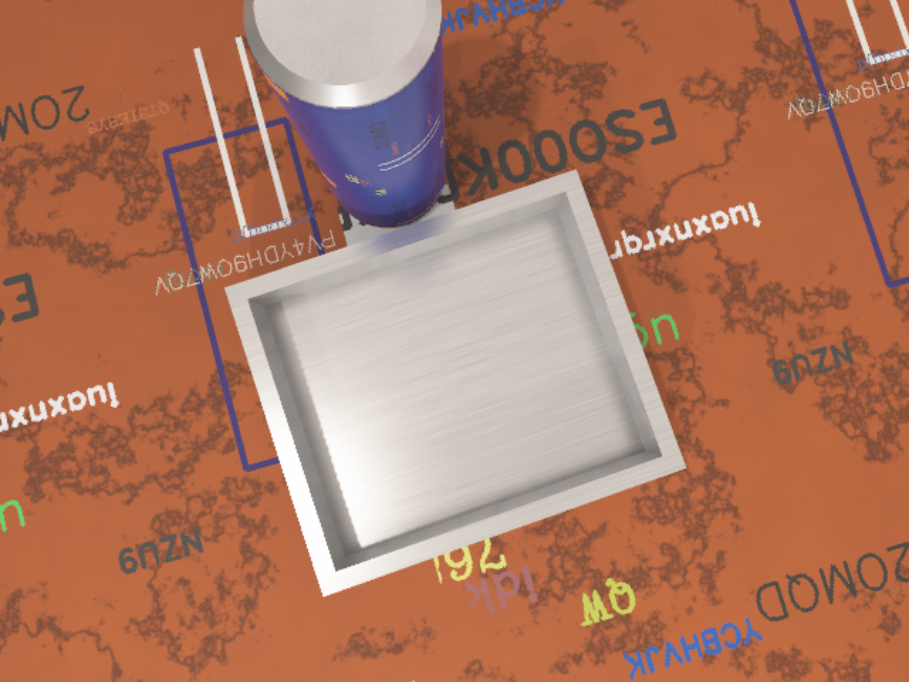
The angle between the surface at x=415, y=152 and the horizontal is 90°.
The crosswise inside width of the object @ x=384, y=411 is 12 centimetres.
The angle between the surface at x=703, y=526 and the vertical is 90°.
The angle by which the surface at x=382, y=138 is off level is 90°.
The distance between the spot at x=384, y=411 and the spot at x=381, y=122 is 14 centimetres.
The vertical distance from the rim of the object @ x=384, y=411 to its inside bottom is 2 centimetres.
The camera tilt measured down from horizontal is 85°.
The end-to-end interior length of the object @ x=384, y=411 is 14 centimetres.
